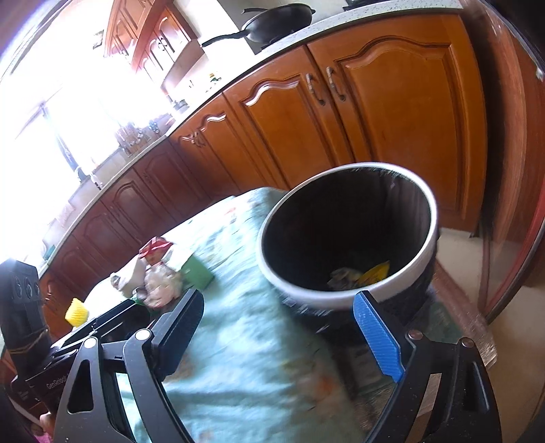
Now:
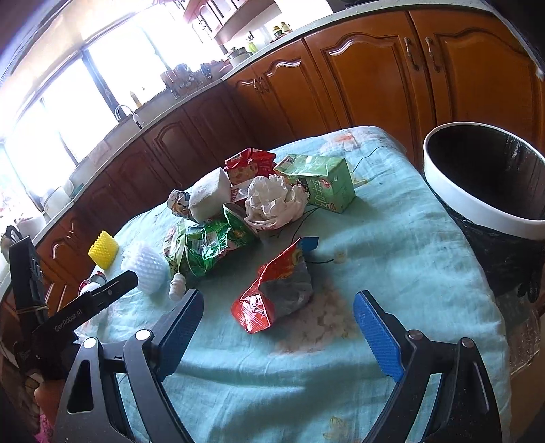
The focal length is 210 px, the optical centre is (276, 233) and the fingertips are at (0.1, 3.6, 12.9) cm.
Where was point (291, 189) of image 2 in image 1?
[167, 278]
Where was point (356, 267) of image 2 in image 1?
[200, 333]
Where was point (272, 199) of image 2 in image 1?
[157, 286]
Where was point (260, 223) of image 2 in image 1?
[152, 303]
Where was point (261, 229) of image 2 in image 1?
[153, 307]
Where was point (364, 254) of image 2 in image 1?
[206, 323]
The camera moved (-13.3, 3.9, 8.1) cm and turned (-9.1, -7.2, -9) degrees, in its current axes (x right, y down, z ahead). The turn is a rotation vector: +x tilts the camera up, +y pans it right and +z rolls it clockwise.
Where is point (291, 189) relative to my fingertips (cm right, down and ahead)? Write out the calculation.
In image 1: (167, 278)
Lens distortion: too large to triangulate
Estimated depth ≈ 19.2 cm
Right of the camera = (x - centre x) × depth / focal length = (291 - 276) × 19.2 / 210 = 1.4 cm
Down from the camera = (y - centre y) × depth / focal length = (189 - 233) × 19.2 / 210 = -4.0 cm
From the fingertips = (right, down, depth) - fingertips = (1.4, -4.0, 19.2) - (0.1, 3.6, 12.9) = (1.3, -7.6, 6.3) cm
If I closed now, would that point be between the fingertips? no
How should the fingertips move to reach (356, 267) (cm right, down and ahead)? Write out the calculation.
In image 1: (200, 333)
Lens distortion: too large to triangulate
Estimated depth ≈ 14.7 cm
Right of the camera ≈ 5.9 cm
Down from the camera ≈ 2.5 cm
From the fingertips = (right, down, depth) - fingertips = (5.9, 2.5, 14.7) - (0.1, 3.6, 12.9) = (5.8, -1.1, 1.8) cm
If I closed now, would that point be between the fingertips? no
